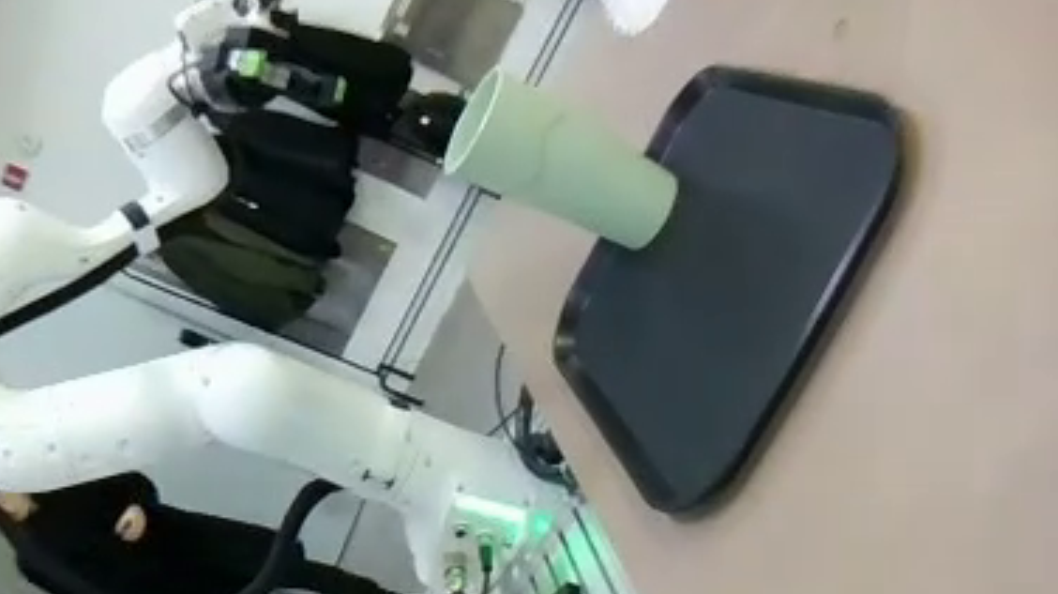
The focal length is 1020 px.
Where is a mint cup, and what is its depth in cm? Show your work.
Location: (521, 147)
Edges: (542, 210), (589, 117)
Size in the image = sqrt((589 - 542)^2 + (210 - 117)^2) = 104 px
Physical size ≈ 7.6 cm
Depth = focal length * physical size / size in the image = 1020 * 7.6 / 104 = 74.5 cm
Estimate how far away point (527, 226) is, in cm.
105.4
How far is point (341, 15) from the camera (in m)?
4.091
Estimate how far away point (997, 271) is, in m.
0.379
